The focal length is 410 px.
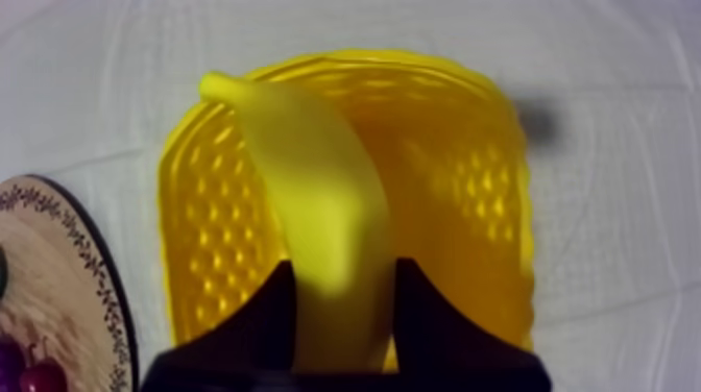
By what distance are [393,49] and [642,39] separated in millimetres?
216

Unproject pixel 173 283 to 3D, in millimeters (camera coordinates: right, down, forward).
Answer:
(-96, 44, 189)

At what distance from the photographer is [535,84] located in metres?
0.273

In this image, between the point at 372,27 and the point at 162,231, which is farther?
the point at 372,27

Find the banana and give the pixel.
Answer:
(312,198)

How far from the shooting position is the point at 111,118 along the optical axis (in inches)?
12.13

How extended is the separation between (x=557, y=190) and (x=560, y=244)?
0.039 m

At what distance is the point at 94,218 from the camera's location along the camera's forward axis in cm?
30.5

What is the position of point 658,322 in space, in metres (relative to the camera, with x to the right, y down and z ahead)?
(0.242, 0.102, 0.254)

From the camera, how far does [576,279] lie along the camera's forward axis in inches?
10.40

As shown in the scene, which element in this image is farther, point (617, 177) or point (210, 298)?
point (617, 177)

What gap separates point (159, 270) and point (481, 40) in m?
0.310

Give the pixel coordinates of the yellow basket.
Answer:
(470, 209)

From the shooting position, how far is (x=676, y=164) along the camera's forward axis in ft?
0.847

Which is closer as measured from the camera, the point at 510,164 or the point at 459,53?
the point at 510,164

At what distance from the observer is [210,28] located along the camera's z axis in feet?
0.989

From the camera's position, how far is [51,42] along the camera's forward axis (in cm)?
32.3

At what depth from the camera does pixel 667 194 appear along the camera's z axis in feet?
0.847

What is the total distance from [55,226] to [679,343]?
1.858 ft
